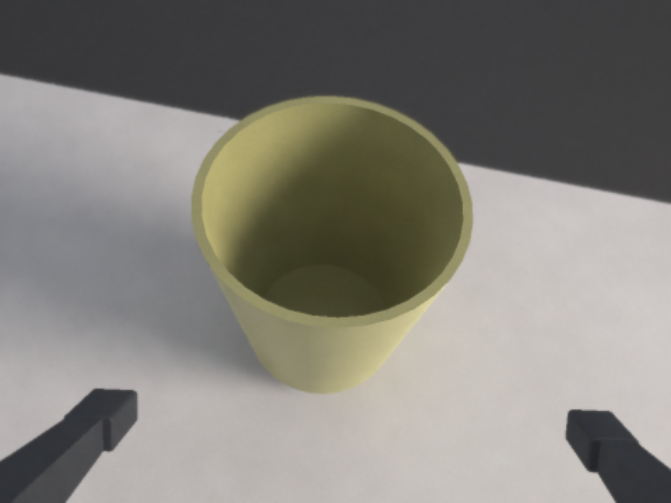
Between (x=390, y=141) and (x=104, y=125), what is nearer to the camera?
(x=390, y=141)

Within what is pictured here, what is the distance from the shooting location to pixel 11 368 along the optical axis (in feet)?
0.839

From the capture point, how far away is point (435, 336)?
27.2 cm

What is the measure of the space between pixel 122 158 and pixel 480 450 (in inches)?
7.90

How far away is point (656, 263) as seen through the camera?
0.297 m

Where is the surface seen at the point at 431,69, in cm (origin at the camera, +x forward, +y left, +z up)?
(121.4, -17.5, 33.2)

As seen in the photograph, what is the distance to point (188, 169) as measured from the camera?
1.013 ft

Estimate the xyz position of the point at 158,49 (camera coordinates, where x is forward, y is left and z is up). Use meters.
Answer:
(1.196, 0.311, 0.357)

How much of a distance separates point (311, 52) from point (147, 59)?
28.7 centimetres

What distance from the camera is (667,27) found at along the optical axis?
4.330ft

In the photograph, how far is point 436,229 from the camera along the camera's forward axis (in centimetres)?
22.0

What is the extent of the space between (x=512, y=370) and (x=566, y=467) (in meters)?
0.041

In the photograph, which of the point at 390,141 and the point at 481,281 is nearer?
the point at 390,141

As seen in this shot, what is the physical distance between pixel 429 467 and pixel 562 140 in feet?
3.299

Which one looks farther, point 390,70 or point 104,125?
point 390,70

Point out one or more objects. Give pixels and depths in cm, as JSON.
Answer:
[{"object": "cup", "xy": [330, 234], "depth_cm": 26.7}]

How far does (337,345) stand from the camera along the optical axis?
0.193 meters

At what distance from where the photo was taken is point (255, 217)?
0.240m
